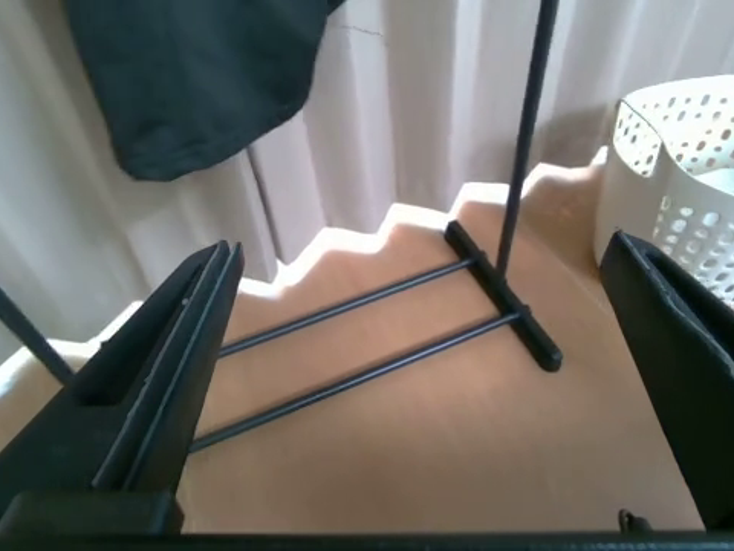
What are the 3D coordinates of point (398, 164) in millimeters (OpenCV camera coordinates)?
(67, -241, 1090)

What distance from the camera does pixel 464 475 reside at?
2.637ft

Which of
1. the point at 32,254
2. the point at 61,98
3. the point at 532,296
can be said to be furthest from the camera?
the point at 532,296

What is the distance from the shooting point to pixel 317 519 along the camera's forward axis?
77.4 centimetres

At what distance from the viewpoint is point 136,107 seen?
1.074 feet

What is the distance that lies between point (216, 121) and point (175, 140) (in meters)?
0.04

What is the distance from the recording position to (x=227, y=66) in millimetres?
374

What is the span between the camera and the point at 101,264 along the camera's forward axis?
0.94 metres

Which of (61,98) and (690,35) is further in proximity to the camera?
(690,35)

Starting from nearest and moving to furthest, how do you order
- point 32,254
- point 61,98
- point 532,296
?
point 61,98
point 32,254
point 532,296

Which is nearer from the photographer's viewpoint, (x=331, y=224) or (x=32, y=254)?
(x=32, y=254)

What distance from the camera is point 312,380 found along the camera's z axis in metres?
0.94

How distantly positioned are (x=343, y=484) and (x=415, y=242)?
1.849ft

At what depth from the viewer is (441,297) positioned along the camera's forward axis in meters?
1.05

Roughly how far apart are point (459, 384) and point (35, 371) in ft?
2.75

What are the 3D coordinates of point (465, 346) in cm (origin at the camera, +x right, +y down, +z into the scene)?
(18.9, 13.7, 96.6)

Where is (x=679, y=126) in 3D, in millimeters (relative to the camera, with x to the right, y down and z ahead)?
(647, -309, 1013)

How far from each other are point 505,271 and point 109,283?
77.0 cm

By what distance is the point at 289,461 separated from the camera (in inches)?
33.15

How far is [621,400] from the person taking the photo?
34.13 inches

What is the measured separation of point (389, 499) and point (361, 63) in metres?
0.71

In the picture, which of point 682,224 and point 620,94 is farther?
point 620,94

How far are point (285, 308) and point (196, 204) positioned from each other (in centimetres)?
27.7
